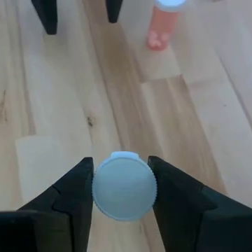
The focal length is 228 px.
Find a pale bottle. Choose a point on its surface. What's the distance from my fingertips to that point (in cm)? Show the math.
Where the fingertips would meet: at (119, 168), depth ≈ 11.0 cm
Pale bottle: at (125, 187), depth ≈ 9.1 cm
Forward = object depth − fingertip depth = 9.1 − 11.0 = -1.9 cm
Right of the fingertips ≈ 0.0 cm
Down from the fingertips ≈ 0.5 cm
Distance = √(forward² + right² + down²) = √((-1.9)² + 0.0² + 0.5²) = 2.0 cm
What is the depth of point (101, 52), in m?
0.241
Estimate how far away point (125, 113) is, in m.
0.220
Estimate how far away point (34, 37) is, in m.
0.250
